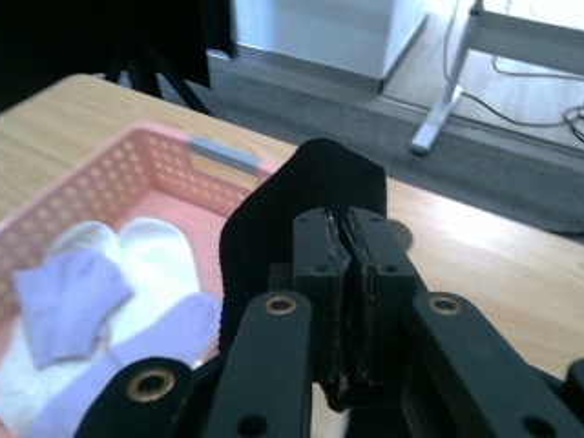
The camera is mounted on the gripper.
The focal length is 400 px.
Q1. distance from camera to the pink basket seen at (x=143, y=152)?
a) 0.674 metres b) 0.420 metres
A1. b) 0.420 metres

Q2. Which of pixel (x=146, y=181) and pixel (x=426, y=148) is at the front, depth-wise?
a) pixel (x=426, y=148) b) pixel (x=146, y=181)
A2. b) pixel (x=146, y=181)

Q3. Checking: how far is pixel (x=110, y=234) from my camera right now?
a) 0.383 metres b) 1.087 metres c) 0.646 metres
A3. a) 0.383 metres

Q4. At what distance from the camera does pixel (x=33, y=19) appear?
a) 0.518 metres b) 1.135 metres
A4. b) 1.135 metres

